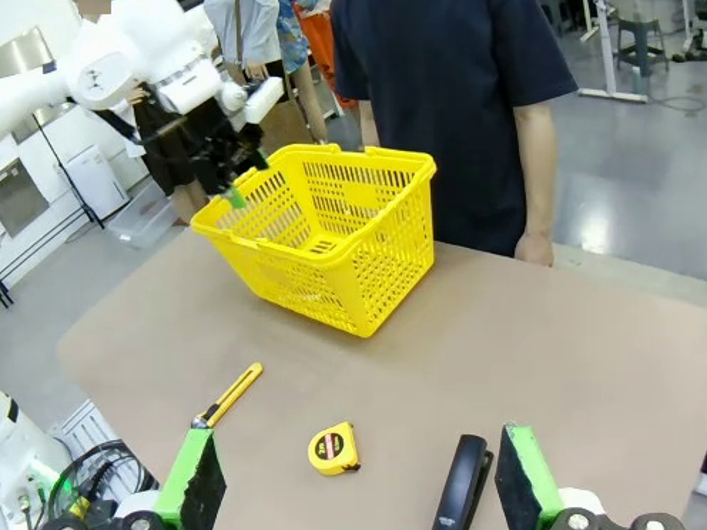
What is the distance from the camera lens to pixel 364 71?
3.067ft

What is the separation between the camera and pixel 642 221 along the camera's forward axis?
2115 mm

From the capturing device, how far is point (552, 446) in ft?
1.749

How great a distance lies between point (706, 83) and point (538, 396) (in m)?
3.547

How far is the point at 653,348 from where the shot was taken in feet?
1.904

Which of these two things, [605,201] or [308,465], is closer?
[308,465]

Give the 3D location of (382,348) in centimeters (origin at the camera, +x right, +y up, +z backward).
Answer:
(4.2, -12.0, -73.9)

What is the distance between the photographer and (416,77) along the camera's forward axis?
0.822 meters

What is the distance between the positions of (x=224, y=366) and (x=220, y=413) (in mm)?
104

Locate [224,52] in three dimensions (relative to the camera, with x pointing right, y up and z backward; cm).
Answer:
(-57.6, 95.7, -213.9)

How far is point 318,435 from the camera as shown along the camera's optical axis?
626 mm

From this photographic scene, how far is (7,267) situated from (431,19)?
4049mm

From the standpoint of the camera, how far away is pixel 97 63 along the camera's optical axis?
56.6 centimetres

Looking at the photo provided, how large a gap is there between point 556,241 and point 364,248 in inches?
70.34

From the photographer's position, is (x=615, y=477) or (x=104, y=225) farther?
(x=104, y=225)

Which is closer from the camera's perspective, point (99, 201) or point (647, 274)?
point (647, 274)

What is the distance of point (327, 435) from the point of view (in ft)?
2.037
